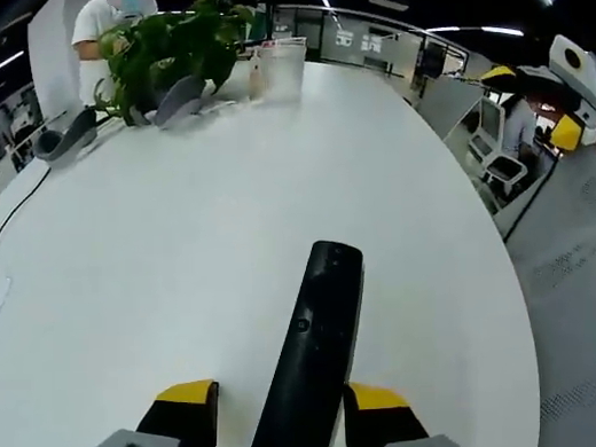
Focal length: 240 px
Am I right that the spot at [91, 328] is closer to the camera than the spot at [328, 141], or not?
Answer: yep
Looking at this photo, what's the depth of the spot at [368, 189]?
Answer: 24.6 cm
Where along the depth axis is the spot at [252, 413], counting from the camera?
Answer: 9.7 cm
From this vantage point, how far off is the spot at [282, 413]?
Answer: 8.2 cm
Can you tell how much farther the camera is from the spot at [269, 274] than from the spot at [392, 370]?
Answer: 4.4 cm
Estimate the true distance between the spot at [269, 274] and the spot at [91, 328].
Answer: 14.4 cm
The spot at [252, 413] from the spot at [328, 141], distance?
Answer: 31.8 cm
